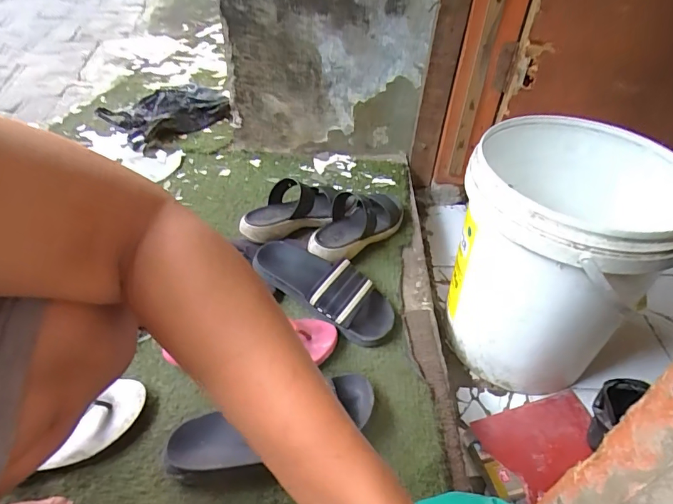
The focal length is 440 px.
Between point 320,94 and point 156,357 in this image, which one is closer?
point 156,357

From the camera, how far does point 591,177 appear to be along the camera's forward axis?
734 mm

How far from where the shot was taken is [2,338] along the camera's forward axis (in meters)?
0.267

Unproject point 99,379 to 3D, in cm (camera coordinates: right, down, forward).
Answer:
(-17.6, 9.5, 34.3)

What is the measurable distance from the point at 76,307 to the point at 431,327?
542 millimetres

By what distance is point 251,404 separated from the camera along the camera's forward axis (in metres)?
0.263

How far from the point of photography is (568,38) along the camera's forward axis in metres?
0.803

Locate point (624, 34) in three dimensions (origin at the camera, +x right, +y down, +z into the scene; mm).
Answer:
(540, -407, 802)

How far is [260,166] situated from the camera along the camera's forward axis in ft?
3.866

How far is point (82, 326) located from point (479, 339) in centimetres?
59.0

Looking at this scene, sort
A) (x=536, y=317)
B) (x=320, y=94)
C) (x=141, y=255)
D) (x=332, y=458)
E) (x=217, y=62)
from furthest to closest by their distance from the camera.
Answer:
(x=217, y=62), (x=320, y=94), (x=536, y=317), (x=141, y=255), (x=332, y=458)

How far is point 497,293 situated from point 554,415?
237 mm

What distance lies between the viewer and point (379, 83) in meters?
1.074

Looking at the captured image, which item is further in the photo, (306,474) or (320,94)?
(320,94)

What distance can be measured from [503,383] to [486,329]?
0.112 metres

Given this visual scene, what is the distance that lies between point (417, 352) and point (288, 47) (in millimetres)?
838

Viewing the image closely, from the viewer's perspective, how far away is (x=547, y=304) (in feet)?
1.922

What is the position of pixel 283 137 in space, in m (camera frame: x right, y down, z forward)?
(-0.137, -0.299, 1.175)

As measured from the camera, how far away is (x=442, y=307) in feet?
2.875

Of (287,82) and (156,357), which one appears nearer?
(156,357)

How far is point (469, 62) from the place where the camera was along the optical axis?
87.1 cm

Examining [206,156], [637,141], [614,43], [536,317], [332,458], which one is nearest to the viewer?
[332,458]

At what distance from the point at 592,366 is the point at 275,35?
3.398 ft
